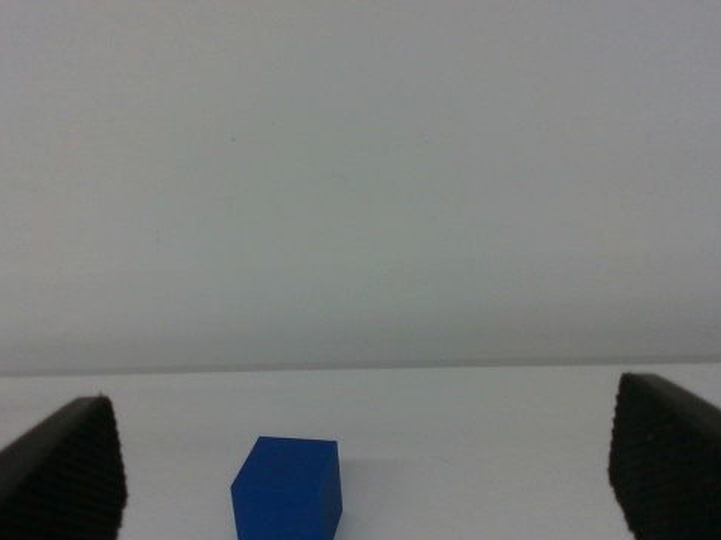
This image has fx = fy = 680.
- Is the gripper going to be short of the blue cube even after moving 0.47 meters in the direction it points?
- No
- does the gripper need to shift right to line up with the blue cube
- No
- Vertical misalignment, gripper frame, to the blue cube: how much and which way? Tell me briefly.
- You need 0.167 meters down.
